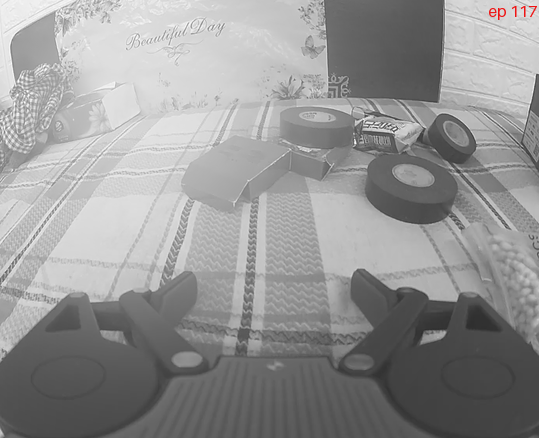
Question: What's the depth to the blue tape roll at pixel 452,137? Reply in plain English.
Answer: About 0.256 meters from the camera.

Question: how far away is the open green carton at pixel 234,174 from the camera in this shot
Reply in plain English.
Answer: Maybe 0.211 meters.

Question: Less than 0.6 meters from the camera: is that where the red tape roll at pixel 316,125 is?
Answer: yes

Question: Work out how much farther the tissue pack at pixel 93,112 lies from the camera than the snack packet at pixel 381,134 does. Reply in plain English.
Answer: That's about 0.105 meters.

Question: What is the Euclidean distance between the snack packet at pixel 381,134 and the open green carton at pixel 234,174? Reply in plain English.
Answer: About 0.149 meters, straight-line.

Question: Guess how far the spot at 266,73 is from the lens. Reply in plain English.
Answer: 0.419 meters, roughly.

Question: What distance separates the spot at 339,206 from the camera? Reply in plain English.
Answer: Roughly 0.211 meters from the viewpoint.

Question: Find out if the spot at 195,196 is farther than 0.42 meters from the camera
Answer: no

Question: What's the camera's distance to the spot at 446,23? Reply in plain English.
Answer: Depth: 0.357 meters.

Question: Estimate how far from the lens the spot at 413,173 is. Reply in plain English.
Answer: Roughly 0.213 meters from the viewpoint.

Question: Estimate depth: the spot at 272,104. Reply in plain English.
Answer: The depth is 0.404 meters.

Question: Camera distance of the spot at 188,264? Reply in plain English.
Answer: Approximately 0.171 meters.

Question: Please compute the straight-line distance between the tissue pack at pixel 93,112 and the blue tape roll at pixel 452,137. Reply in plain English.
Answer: Roughly 0.479 meters.

